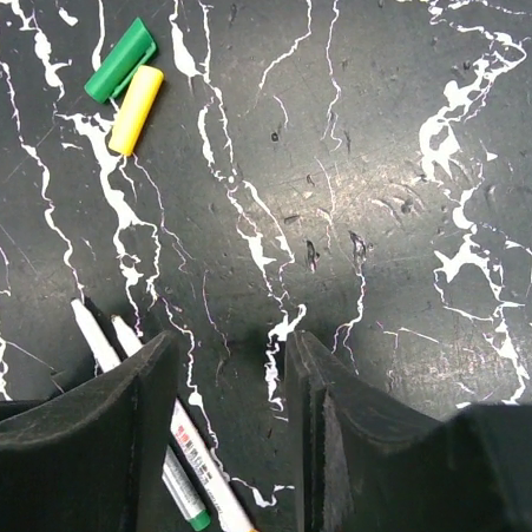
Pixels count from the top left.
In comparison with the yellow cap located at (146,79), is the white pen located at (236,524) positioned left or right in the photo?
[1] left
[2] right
2

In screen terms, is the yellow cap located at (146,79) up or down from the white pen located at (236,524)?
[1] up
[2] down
1

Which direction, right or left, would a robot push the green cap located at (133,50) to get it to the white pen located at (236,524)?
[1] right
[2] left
1

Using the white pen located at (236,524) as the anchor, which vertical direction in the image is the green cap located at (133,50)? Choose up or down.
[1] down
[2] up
2

